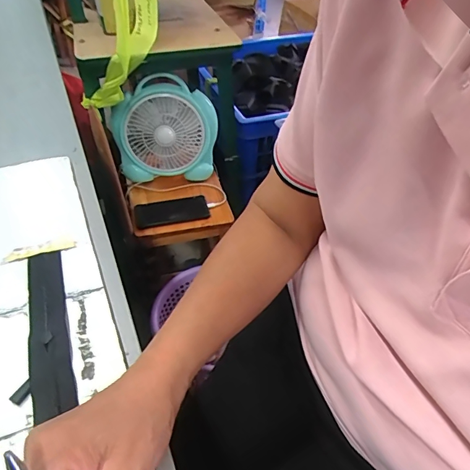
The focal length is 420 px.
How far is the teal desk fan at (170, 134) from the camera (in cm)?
100.1
